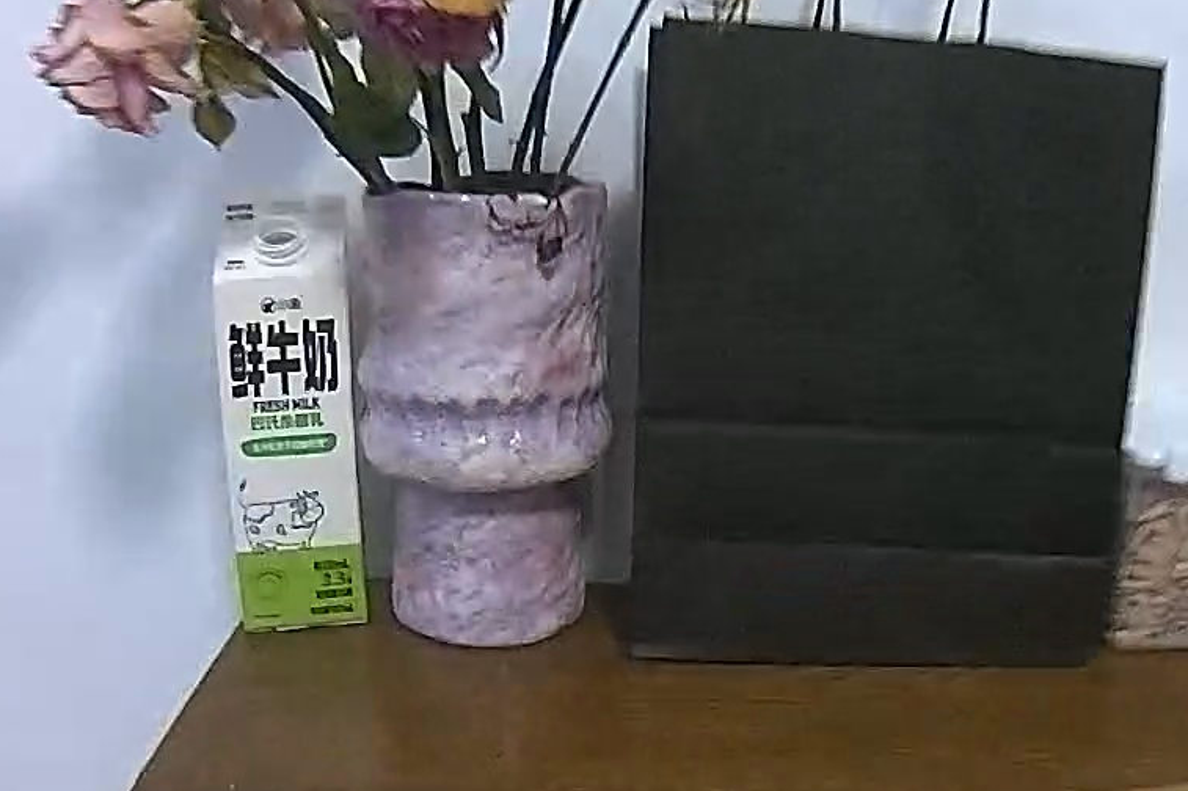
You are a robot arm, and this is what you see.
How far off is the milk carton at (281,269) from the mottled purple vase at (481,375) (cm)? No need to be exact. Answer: 13 centimetres
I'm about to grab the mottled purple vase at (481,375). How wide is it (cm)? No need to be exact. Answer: 13 centimetres
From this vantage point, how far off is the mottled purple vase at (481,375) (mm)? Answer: 554 millimetres
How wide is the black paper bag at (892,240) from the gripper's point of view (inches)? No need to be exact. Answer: 10 inches
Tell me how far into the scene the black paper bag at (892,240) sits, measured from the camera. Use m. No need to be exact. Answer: 0.56 metres
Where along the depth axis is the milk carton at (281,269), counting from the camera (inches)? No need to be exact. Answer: 22 inches
